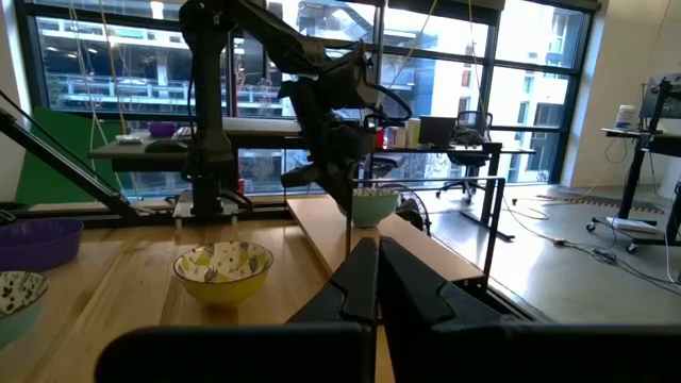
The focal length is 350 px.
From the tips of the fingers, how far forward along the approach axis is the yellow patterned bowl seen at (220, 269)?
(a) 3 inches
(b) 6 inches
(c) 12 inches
c

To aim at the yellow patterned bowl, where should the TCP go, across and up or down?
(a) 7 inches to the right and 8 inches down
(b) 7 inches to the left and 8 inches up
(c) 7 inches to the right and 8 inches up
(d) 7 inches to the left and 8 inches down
d

